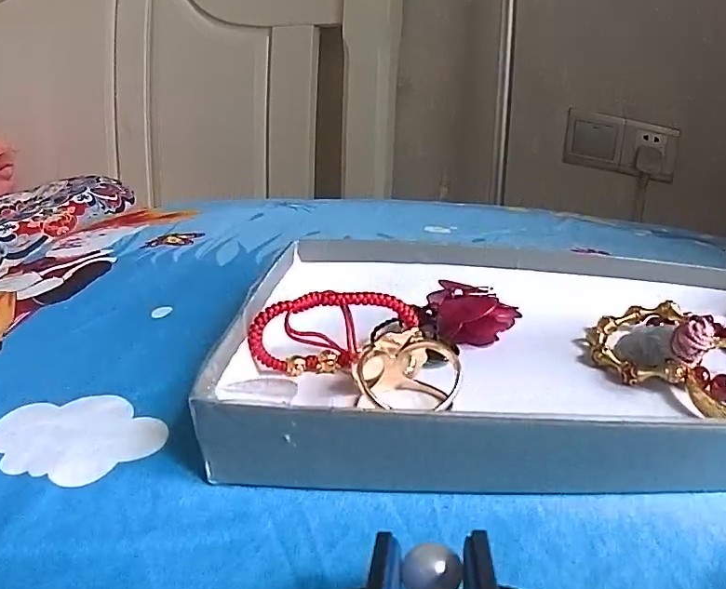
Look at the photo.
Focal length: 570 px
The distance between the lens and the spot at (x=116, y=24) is 91.1 cm.
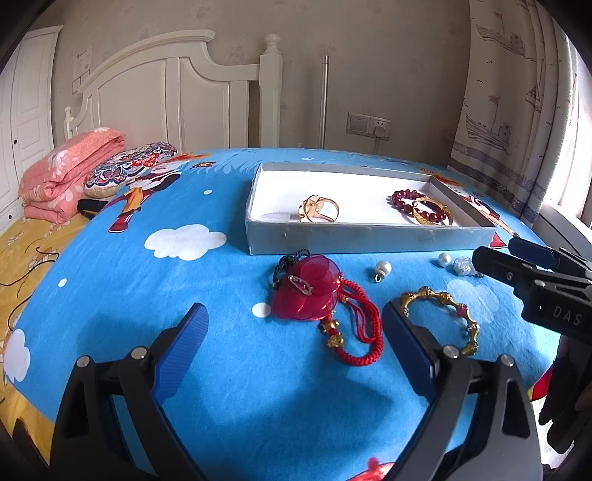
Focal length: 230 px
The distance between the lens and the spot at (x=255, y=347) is 12.3 cm.
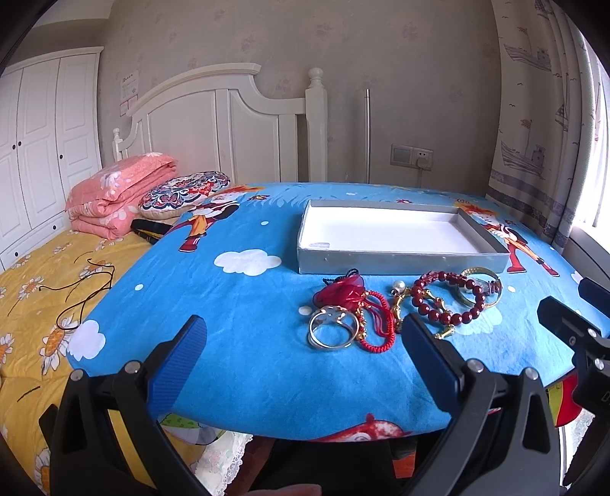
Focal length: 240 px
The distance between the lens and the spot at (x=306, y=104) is 78.0 cm.
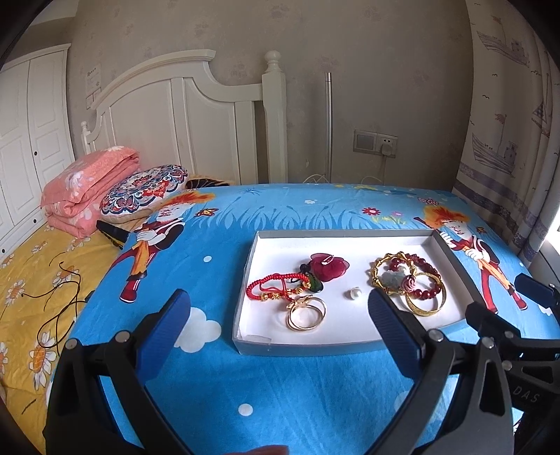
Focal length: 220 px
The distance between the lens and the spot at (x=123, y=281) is 26.2 cm.
